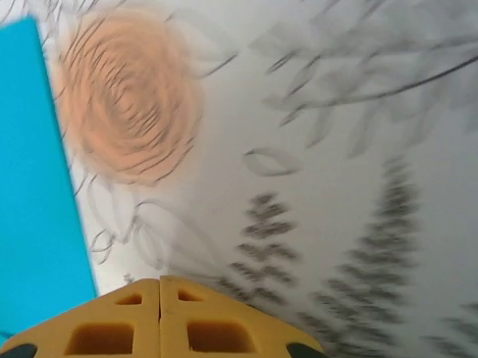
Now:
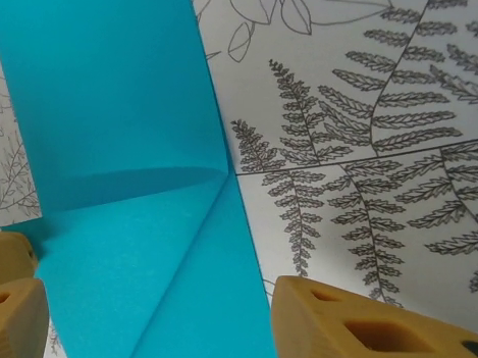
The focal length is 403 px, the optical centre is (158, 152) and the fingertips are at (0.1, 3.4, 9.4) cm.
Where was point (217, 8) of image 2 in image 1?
[81, 207]
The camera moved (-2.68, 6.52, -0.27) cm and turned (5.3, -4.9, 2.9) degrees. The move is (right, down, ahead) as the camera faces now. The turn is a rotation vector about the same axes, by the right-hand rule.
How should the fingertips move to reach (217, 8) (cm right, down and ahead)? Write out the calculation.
In image 1: (81, 207)
Lens distortion: small
With the camera's turn undone = (81, 207) rotated by (-5.3, 4.9, -2.9) degrees = (119, 248)
Disparity in y = 248 - 8 = 240 px
Pixels from centre = 248 - 152 = 96 px
Depth = (focal length * move down - pixels from centre * move ahead) / disparity = (403 * 6.52 - 96 * (-0.27)) / 240 = (2627.56 - (-25.92)) / 240 = 2653.48 / 240 = 11.1 cm
Right of the camera = (x - centre x) * depth / focal length = (217 - 158) * 11.1 / 403 = 1.6 cm
Down from the camera = (y - centre y) * depth / focal length = (8 - 152) * 11.1 / 403 = -4.0 cm
From the fingertips = (right, down, depth) - fingertips = (1.6, -4.0, 11.1) - (0.1, 3.4, 9.4) = (1.5, -7.4, 1.7) cm
Is that point where the fingertips would close? no
